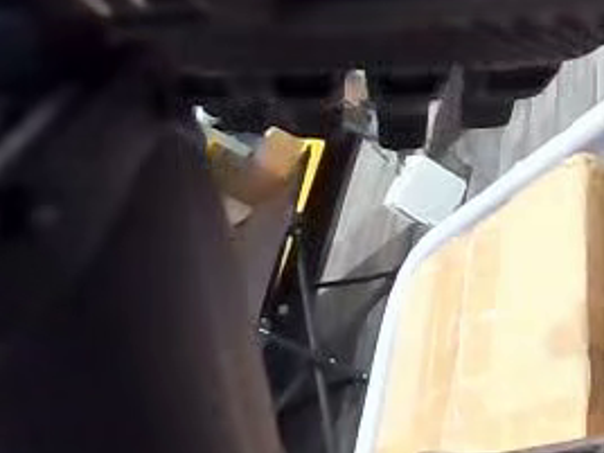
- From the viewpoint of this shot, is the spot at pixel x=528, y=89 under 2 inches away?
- nope
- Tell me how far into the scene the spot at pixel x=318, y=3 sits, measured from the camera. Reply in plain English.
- 2.3 inches.
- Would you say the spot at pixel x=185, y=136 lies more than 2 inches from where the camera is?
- yep
